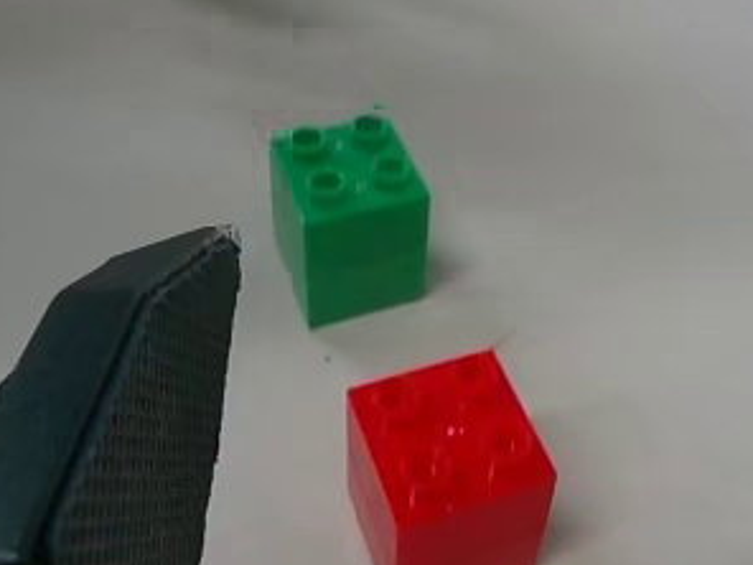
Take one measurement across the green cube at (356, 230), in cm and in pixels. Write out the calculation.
True size ~ 4.7 cm
Opposite edges: (331, 129), (376, 309)
Size in the image = sqrt((376 - 331)**2 + (309 - 129)**2) = 186 px
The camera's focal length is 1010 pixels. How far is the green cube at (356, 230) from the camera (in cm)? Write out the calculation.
Distance = focal length * true size / size in the image = 1010 * 4.7 / 186 = 25.5 cm
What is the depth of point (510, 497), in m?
0.186
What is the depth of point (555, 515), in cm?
21.8
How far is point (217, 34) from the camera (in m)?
0.340
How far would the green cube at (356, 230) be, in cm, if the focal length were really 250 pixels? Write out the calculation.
Distance = focal length * true size / size in the image = 250 * 4.7 / 186 = 6.3 cm
